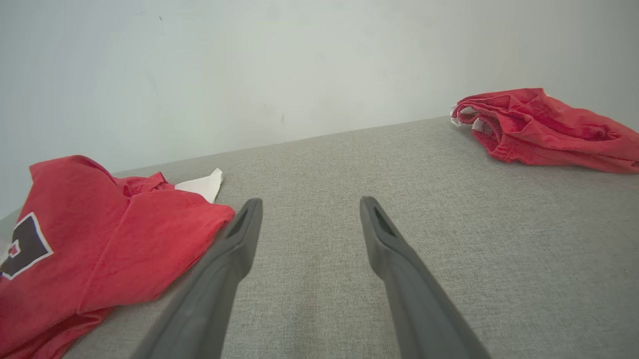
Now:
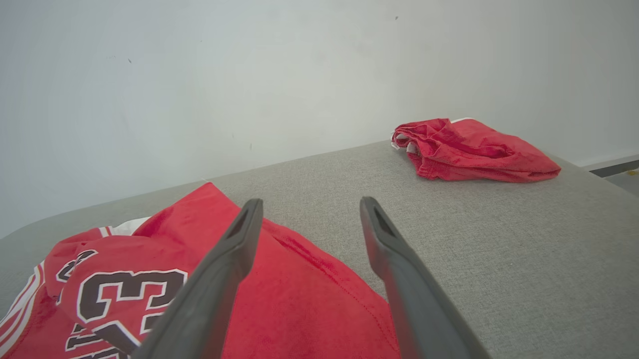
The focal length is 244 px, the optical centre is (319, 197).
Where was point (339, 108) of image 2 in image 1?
[384, 79]
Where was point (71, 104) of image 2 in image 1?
[99, 64]
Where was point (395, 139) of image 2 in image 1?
[458, 114]
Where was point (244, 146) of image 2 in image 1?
[276, 118]
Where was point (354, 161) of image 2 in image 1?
[405, 137]
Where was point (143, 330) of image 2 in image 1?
hidden
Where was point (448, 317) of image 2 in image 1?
on the gripper
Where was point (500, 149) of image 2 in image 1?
[599, 131]
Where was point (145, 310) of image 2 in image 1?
hidden
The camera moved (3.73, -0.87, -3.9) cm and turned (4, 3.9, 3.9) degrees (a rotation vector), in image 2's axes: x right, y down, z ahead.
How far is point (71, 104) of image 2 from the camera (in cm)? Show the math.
Match in image 1: (99, 64)
Lens distortion: too large to triangulate
Depth by eye ≈ 54.0 cm
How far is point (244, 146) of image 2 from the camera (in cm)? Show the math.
Match in image 1: (276, 118)
Lens distortion: small
Corrected for the turn = (276, 118) rotated by (-4, -3.9, -3.9) degrees = (255, 139)
Shift in x = 255 − 244 = 11 px
Pixels from centre = 255 − 319 = -64 px
Depth = (focal length × move right − pixels from centre × move ahead) ÷ shift = (244 × 3.73 − (-64) × (-3.9)) ÷ 11 = (910.12 − 249.6) ÷ 11 = 660.52 ÷ 11 = 60.0 cm
